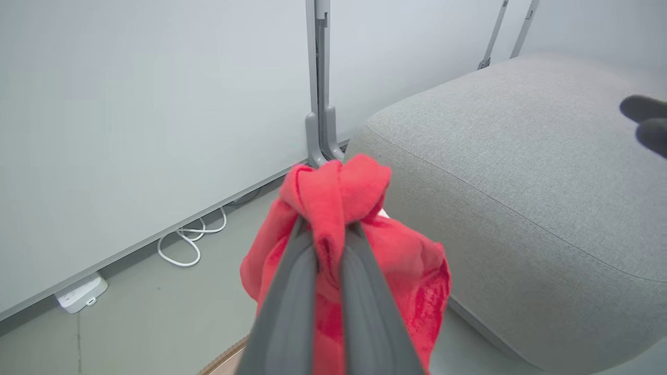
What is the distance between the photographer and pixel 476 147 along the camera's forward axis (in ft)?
1.397

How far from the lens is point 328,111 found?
0.834 meters

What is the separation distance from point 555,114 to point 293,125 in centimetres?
62.9

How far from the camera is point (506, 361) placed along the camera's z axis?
48.6 centimetres

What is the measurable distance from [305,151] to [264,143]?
0.168 metres

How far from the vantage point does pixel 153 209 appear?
0.609 m

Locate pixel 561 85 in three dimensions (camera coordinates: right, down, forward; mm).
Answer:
(565, -235, 607)

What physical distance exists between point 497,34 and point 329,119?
1.094 m

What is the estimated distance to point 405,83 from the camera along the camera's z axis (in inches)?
40.64

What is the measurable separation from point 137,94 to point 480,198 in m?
0.637

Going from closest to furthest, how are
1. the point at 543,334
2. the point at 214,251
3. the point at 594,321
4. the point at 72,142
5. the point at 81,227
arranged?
the point at 594,321, the point at 543,334, the point at 72,142, the point at 81,227, the point at 214,251

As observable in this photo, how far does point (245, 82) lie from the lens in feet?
1.986

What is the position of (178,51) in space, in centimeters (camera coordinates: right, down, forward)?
(-30.6, -25.4, 48.6)

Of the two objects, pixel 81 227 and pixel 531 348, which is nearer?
pixel 531 348

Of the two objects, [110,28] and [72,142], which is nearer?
[110,28]

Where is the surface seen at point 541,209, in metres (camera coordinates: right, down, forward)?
(0.281, 0.040, 0.338)

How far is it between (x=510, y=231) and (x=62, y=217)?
0.810 meters

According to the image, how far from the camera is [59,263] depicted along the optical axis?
1.705 feet

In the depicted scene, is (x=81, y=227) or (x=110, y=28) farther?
(x=81, y=227)

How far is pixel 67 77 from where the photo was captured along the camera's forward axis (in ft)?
1.298

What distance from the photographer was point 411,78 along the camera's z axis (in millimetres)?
1049

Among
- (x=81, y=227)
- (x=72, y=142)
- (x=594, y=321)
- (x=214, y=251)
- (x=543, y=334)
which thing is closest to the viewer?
(x=594, y=321)

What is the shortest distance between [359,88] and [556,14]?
0.944m
